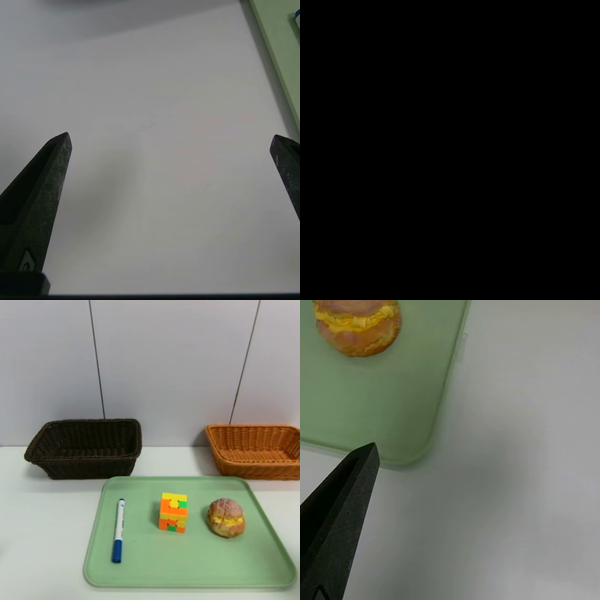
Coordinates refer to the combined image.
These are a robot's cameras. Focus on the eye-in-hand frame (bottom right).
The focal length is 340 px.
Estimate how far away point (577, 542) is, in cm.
28.5
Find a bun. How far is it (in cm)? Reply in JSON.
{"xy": [358, 314], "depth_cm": 27.0}
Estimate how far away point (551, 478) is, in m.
0.294
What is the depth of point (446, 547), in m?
0.287
